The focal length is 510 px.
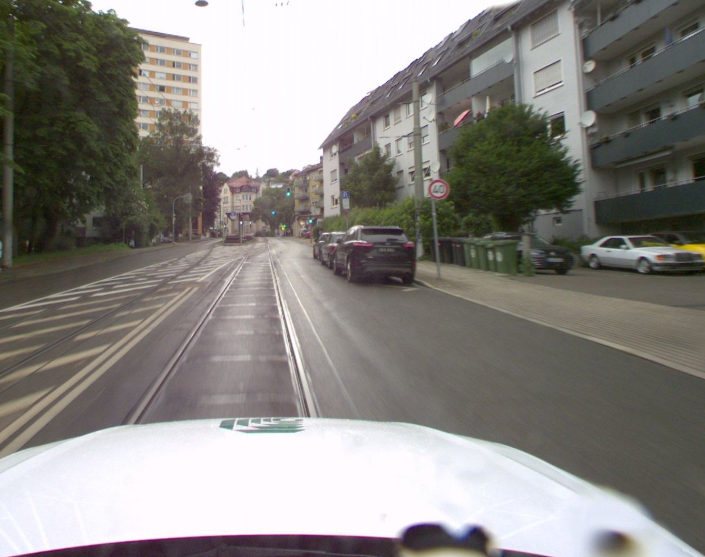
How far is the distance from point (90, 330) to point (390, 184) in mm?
36158

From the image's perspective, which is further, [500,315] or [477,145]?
[477,145]

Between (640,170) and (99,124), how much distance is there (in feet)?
90.0

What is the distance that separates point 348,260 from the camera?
15401 millimetres

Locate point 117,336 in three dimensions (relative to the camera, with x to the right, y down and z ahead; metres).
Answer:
(-3.52, 0.88, 7.20)

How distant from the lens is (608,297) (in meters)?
11.6

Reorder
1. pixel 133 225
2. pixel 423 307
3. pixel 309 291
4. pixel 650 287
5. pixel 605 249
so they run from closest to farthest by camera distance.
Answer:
pixel 423 307, pixel 309 291, pixel 650 287, pixel 605 249, pixel 133 225

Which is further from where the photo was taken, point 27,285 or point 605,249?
point 605,249

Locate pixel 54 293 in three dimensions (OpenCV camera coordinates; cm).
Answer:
(-788, 45, 1237)

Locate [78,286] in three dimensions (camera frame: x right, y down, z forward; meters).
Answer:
(-8.16, 0.30, 14.01)

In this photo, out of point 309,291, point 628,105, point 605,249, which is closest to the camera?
point 309,291

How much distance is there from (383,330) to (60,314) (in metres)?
6.26

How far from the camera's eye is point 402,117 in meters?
43.3

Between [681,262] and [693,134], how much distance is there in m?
5.76

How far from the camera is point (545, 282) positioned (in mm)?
14964

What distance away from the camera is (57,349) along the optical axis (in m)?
6.49

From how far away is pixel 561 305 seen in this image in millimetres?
10837

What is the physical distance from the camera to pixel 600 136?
2789 centimetres

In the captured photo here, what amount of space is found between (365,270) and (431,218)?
30.9ft

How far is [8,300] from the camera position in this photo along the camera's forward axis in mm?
11752

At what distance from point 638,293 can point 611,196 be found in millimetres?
17436

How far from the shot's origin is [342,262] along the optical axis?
1670 cm

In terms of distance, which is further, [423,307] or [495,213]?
[495,213]
